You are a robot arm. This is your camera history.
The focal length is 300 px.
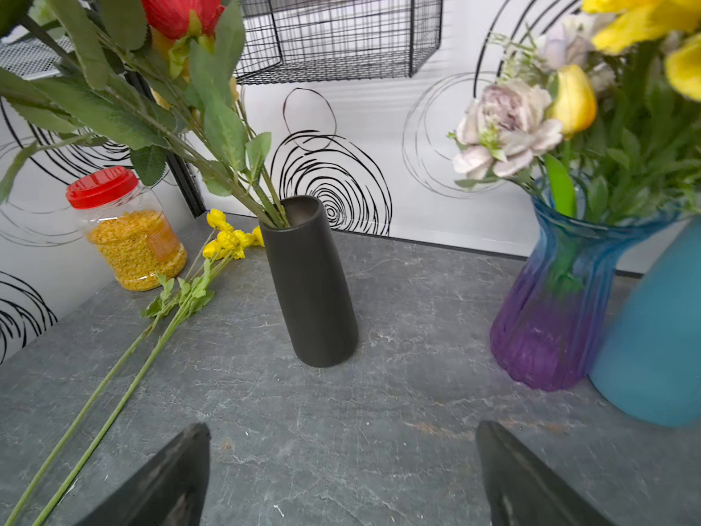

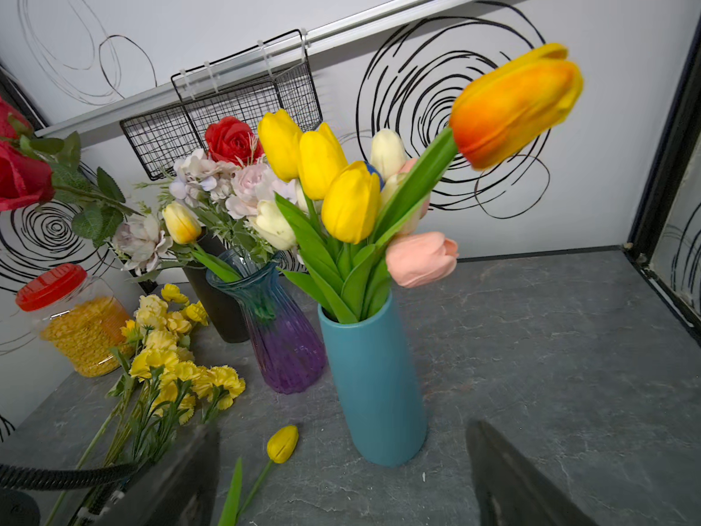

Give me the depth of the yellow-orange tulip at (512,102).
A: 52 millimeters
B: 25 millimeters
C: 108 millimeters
C: 108 millimeters

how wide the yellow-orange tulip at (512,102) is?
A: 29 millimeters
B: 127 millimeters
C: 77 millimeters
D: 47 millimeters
A: 29 millimeters

